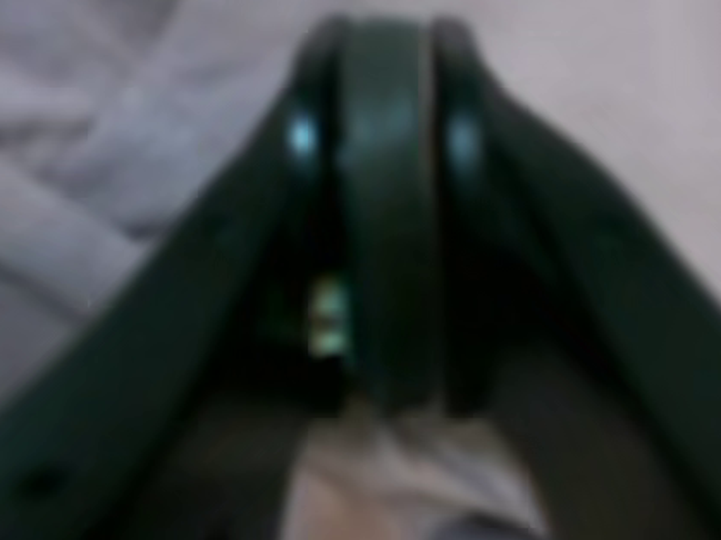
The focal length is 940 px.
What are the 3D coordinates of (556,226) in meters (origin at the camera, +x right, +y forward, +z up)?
(0.017, 0.082, 0.004)

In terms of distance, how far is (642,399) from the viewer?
6.5cm

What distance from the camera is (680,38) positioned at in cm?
14.3

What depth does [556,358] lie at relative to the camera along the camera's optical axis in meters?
0.082

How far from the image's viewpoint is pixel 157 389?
2.70 inches

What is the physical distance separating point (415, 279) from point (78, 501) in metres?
0.043

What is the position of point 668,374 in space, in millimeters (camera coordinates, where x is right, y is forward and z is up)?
(22, 67, -7)

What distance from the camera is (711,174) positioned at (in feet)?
0.475

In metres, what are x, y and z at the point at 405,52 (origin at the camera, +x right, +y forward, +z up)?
(0.005, 0.094, 0.022)

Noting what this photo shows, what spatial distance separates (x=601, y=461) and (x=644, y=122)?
0.082 metres

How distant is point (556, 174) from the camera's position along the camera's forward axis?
0.088 m

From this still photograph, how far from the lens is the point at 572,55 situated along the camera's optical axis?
0.142 m

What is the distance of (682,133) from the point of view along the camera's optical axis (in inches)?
5.68

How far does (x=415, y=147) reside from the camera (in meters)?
0.090
